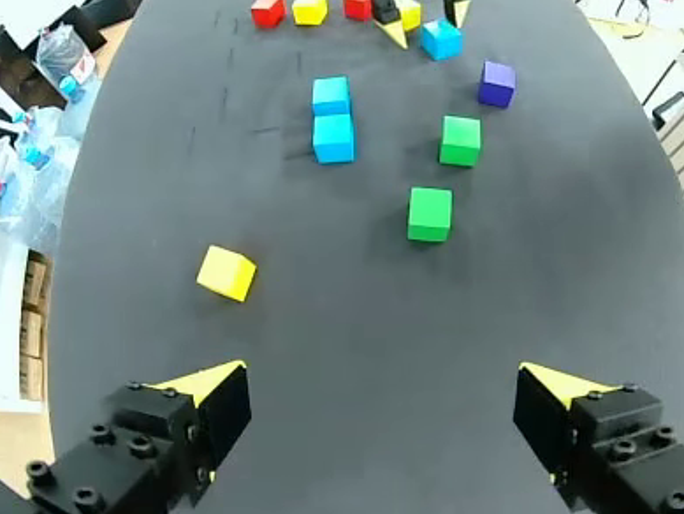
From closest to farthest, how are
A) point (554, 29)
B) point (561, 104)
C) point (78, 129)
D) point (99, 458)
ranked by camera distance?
point (99, 458) → point (561, 104) → point (554, 29) → point (78, 129)

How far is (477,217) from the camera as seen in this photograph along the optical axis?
11.07 inches

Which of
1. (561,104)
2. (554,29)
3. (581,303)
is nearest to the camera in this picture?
(581,303)

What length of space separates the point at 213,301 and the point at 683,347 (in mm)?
412

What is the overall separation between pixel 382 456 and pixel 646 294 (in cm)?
25.6

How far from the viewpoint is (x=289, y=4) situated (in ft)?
1.311

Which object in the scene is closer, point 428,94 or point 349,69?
point 428,94

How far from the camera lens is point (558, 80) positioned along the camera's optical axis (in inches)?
12.32

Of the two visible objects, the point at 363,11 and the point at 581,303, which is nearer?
the point at 581,303

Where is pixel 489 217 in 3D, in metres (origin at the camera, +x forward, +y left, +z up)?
(0.280, -0.118, 0.031)

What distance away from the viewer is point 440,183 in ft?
0.964

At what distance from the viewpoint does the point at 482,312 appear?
0.848 ft

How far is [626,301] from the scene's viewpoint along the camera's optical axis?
0.787ft

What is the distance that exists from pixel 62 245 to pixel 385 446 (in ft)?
1.276

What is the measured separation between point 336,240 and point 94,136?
0.355m

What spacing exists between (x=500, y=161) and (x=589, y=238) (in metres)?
0.105

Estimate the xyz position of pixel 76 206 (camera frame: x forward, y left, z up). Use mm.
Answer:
(347, 311, 51)

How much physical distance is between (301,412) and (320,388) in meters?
0.024

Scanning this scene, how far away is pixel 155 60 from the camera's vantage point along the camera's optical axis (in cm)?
40.4

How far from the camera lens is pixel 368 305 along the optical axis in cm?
27.3

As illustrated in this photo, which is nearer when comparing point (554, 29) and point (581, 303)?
point (581, 303)

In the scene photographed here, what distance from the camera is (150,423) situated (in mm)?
68

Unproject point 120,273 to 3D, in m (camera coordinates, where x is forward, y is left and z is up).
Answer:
(0.311, 0.214, -0.019)
